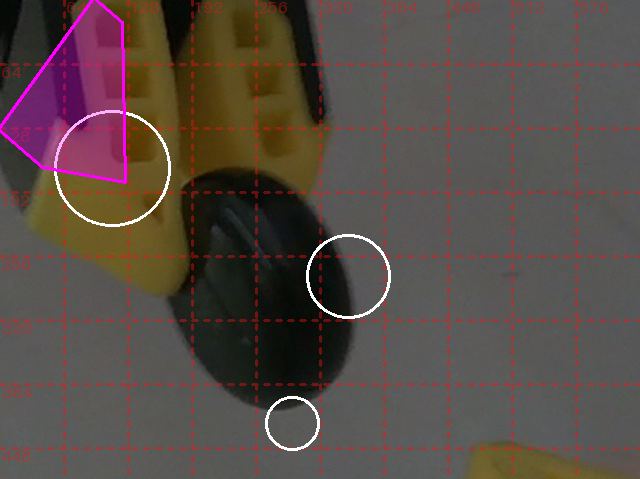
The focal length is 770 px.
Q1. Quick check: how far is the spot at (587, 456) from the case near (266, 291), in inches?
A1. 10.0 inches.

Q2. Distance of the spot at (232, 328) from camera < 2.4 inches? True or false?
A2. False.

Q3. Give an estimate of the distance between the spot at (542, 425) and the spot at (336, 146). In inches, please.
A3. 8.9 inches.

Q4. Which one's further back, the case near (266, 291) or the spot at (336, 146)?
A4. The spot at (336, 146).

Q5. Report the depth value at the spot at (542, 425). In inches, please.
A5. 14.1 inches.

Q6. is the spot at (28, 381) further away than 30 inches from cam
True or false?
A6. False.

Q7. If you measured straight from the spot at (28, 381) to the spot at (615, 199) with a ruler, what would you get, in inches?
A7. 13.3 inches.

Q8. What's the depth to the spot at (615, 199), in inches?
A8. 17.4 inches.

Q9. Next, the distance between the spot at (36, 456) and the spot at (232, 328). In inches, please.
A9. 11.4 inches.

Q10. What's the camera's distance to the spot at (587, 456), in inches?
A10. 13.6 inches.

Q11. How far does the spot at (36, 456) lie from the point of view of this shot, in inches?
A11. 15.1 inches.

